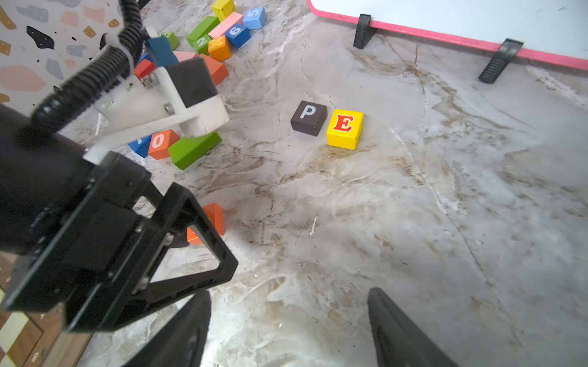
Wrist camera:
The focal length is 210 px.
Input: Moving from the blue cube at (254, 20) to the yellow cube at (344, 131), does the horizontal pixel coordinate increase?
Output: yes
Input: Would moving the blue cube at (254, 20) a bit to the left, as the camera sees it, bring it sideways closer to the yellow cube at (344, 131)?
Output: no
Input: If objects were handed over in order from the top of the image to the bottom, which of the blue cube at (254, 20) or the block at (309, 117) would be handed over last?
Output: the block
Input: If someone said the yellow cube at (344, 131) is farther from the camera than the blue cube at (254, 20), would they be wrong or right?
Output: wrong
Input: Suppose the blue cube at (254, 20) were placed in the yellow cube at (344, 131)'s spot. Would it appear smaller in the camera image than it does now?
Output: no
